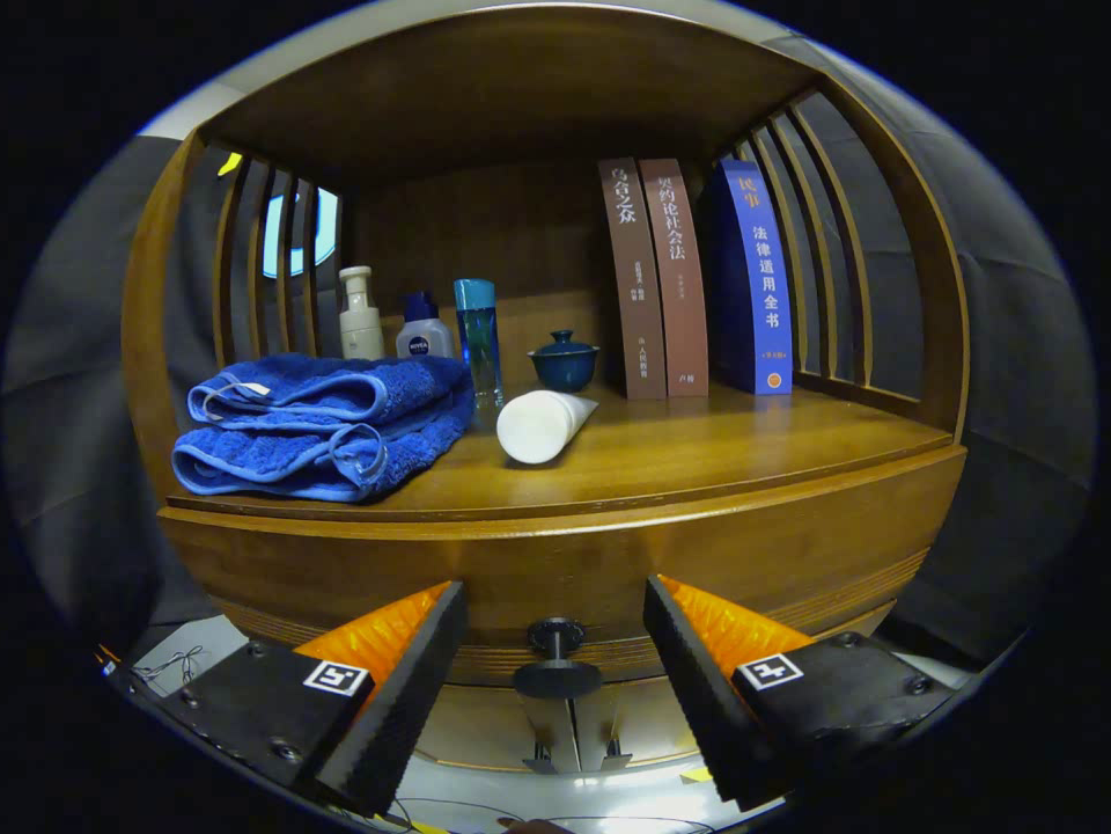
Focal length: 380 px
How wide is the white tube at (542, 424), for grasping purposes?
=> 35 mm
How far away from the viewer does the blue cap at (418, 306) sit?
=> 353 mm
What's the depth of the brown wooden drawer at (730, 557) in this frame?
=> 131 mm
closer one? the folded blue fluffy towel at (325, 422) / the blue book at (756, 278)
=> The folded blue fluffy towel
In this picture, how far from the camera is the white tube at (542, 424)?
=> 178 mm
